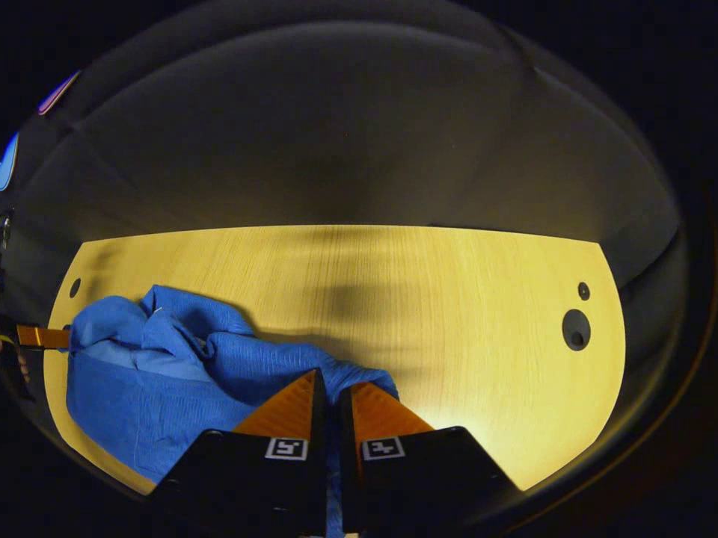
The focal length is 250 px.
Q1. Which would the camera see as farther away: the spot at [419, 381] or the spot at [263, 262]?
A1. the spot at [263, 262]

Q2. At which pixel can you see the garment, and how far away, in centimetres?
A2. [154, 382], 12 centimeters

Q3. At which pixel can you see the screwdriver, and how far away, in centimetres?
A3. screwdriver not visible

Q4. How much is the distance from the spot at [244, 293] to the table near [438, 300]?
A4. approximately 18 centimeters

